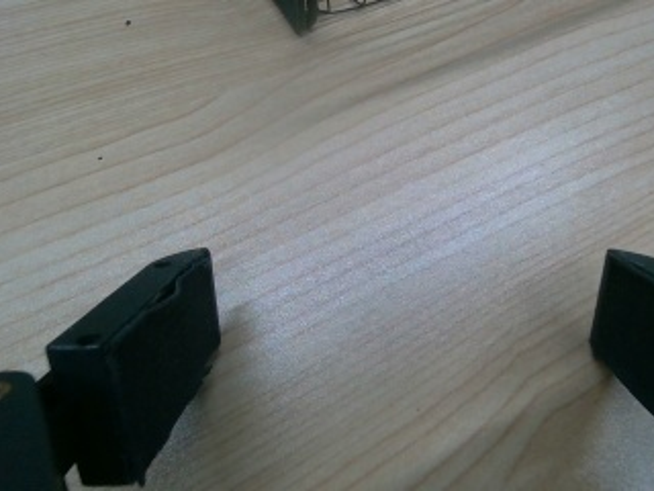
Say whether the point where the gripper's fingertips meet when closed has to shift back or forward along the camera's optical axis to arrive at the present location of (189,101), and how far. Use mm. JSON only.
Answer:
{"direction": "forward", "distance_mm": 26}

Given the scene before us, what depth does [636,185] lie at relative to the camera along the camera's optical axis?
114 mm

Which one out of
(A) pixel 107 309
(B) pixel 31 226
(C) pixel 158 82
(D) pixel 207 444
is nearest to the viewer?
(A) pixel 107 309

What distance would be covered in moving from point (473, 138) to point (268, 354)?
0.082 meters

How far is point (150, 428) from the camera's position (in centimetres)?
6.9

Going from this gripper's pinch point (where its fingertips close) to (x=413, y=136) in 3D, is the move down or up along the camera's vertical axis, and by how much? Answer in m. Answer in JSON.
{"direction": "up", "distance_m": 0.039}

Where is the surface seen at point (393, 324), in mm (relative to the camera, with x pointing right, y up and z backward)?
(15, -18, -101)

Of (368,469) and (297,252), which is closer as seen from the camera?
(368,469)

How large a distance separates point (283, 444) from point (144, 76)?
0.390 feet

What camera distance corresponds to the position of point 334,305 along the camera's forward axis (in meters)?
0.105

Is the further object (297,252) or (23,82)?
(23,82)

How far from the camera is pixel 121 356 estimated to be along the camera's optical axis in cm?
6.3

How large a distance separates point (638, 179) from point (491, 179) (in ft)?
0.134

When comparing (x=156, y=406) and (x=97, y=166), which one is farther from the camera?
(x=97, y=166)

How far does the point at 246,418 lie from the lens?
0.310 ft

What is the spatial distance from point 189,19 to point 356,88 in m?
0.067

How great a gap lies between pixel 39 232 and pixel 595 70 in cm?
16.9

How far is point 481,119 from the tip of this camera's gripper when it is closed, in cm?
5.5

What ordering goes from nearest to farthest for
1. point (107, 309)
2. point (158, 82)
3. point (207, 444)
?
point (107, 309) → point (207, 444) → point (158, 82)

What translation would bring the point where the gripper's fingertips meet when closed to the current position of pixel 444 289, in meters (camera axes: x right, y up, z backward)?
(0.010, -0.003, 0.008)

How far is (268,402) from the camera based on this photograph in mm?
96

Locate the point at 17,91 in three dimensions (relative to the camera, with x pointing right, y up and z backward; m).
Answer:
(-0.096, 0.048, -0.145)

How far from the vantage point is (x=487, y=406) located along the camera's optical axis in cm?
9.2

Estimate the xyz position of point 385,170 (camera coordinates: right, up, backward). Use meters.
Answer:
(0.016, 0.021, -0.122)

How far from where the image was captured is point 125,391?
2.50 inches

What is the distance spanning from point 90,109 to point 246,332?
0.089m

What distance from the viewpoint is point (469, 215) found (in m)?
0.113
